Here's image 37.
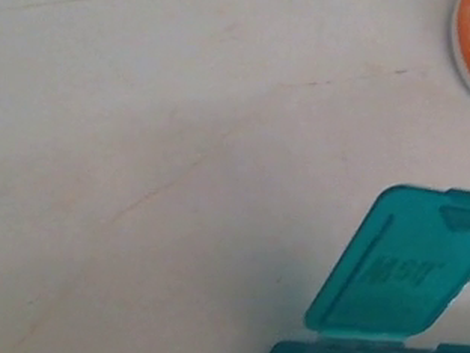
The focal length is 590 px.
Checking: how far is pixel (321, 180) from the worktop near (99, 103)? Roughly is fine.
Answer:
5 cm.
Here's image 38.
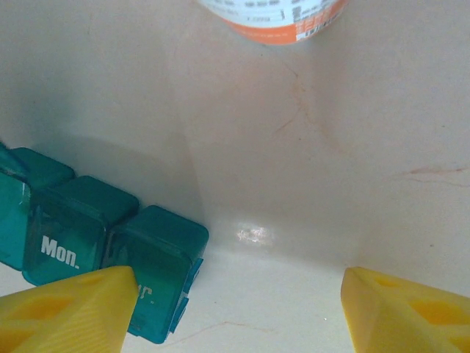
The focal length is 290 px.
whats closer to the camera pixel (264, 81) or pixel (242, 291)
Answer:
Pixel (264, 81).
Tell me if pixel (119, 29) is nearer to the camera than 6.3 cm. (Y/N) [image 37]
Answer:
N.
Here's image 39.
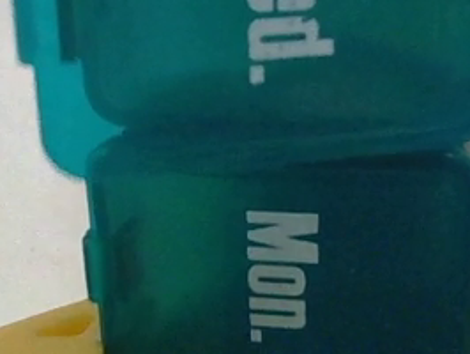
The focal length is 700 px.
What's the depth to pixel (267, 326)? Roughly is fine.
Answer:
7 cm.
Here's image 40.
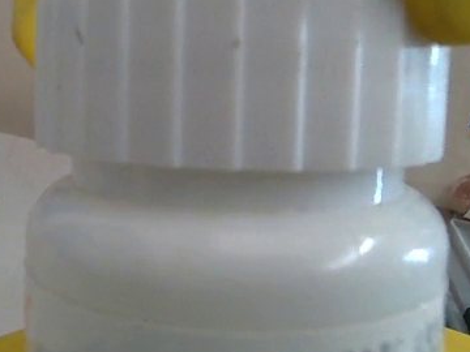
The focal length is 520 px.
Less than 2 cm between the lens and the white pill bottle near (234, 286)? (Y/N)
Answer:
N.
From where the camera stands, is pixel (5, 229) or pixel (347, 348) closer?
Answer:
Pixel (347, 348).
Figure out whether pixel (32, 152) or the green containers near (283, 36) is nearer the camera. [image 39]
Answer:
The green containers near (283, 36).
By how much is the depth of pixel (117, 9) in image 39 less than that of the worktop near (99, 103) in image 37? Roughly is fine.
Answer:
7 cm.
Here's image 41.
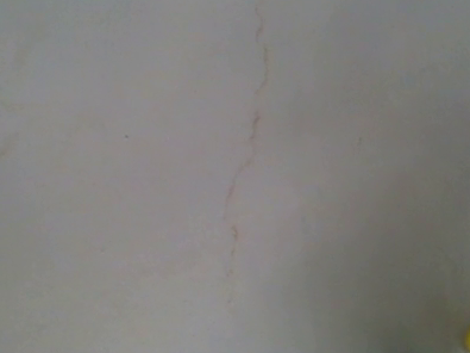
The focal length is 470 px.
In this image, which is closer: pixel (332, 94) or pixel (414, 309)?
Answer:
Pixel (414, 309).
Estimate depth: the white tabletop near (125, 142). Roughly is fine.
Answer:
22 cm.
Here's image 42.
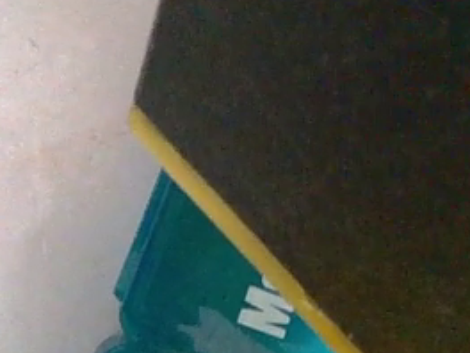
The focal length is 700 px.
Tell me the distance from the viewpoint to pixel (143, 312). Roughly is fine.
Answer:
9 cm.
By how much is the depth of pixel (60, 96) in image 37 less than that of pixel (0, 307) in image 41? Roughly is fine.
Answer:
4 cm.
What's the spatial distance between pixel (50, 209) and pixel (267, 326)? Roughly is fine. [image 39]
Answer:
5 cm.
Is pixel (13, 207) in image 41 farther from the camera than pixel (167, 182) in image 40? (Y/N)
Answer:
Y.
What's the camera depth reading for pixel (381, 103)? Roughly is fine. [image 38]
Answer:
8 cm.
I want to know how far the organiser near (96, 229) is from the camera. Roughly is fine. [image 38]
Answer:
9 cm.
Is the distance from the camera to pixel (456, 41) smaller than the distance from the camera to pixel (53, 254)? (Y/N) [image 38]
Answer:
Y.
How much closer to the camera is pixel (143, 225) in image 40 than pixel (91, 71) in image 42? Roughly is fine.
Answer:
8 cm.
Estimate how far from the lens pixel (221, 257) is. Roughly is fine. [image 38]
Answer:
11 cm.
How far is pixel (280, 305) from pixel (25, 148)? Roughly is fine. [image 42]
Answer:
5 cm.
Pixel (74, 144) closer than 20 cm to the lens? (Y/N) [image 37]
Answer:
Y.
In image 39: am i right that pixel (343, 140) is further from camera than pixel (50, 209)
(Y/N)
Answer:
N.
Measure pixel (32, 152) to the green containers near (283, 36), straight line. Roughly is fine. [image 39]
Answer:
6 cm.
